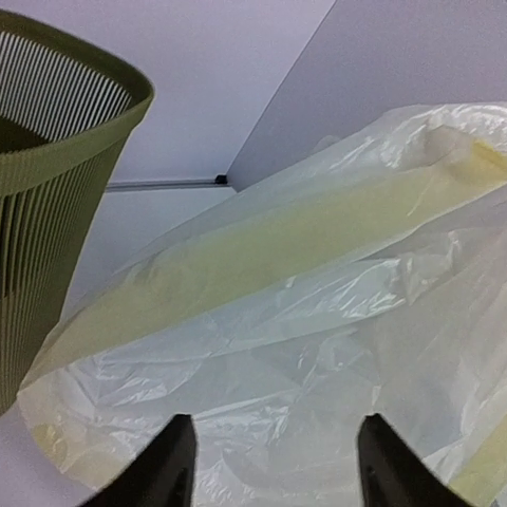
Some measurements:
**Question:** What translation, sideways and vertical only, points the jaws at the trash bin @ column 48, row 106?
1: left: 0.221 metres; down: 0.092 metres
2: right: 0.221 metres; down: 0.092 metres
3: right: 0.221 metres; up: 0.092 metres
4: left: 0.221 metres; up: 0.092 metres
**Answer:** 4

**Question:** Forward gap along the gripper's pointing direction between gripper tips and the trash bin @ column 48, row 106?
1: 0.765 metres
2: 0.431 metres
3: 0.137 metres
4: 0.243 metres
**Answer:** 4

